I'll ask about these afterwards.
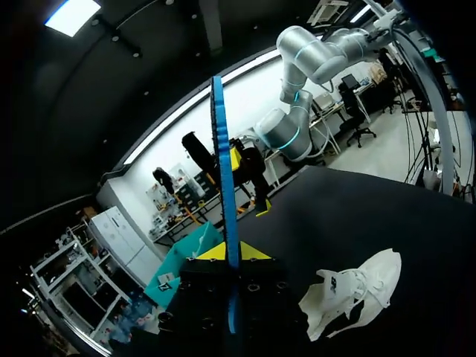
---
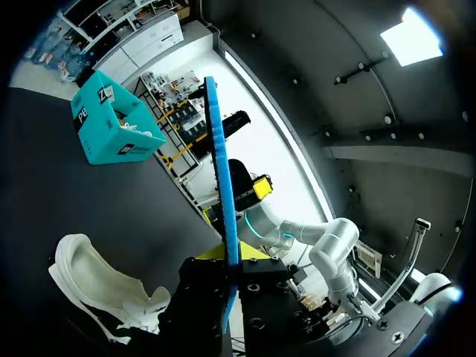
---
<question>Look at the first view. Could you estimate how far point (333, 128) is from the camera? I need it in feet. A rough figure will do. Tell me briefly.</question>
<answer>Looks like 10 ft.</answer>
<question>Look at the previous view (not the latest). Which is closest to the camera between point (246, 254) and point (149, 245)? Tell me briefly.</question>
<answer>Point (246, 254), I think.</answer>
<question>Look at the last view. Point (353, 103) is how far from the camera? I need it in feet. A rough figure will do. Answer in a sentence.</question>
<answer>I'd say 6 ft.</answer>
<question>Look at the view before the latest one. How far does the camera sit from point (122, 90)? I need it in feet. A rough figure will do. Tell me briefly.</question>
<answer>Maybe 6 ft.</answer>
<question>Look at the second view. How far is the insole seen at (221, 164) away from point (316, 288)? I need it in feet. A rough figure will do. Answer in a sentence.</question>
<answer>It comes to 19 ft.</answer>
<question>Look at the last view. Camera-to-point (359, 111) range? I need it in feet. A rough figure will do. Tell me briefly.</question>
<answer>6 ft or so.</answer>
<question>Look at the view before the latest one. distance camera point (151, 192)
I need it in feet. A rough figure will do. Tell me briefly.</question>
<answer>11 ft or so.</answer>
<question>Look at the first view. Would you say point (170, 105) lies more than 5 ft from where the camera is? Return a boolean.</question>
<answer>True</answer>
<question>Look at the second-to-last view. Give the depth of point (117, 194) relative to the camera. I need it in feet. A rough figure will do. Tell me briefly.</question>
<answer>Roughly 9 ft from the viewpoint.</answer>
